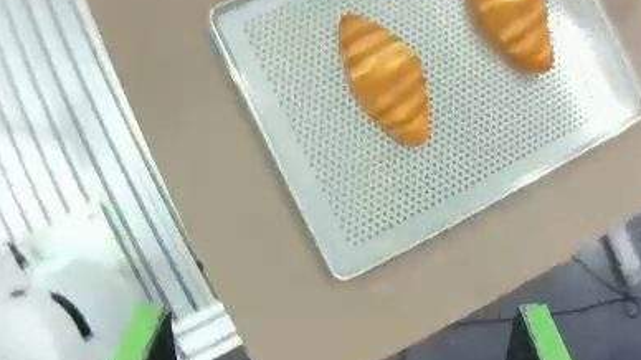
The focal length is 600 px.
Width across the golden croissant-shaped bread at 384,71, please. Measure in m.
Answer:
Around 0.069 m.
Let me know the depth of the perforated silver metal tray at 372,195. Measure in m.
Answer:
Around 0.601 m.
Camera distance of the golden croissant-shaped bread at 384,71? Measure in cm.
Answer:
Around 56.5 cm.
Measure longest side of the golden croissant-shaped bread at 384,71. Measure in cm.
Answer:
Around 13.1 cm.
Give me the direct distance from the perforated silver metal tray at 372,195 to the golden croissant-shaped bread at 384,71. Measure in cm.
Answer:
Around 12.6 cm.
